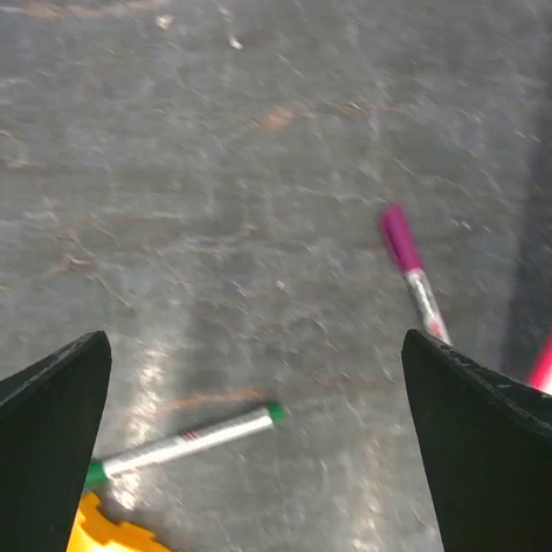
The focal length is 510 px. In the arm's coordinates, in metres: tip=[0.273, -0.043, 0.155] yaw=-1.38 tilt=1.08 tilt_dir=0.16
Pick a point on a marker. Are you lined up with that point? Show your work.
Marker: pixel (201, 439)
Spot straight below the gripper: (242, 364)
Error right in the image ≈ -0.021 m
Error up in the image ≈ -0.041 m
Image right, in the arm's axes = (cos(yaw), sin(yaw)) = (cos(-1.38), sin(-1.38)) = (0.190, -0.982)
Image up, in the arm's axes = (-sin(yaw), cos(yaw)) = (0.982, 0.190)
Move = error right × image right + error up × image up = -0.021 × (0.190, -0.982) + (-0.041) × (0.982, 0.190) = (-0.044, 0.013) m
New position = tip + move = (0.273, -0.043) + (-0.044, 0.013) = (0.229, -0.030) m
Length of the move = √((-0.044)² + 0.013²) = 0.046 m
Lined up (within 0.02 m)? 0.046 ≥ 0.02, so no
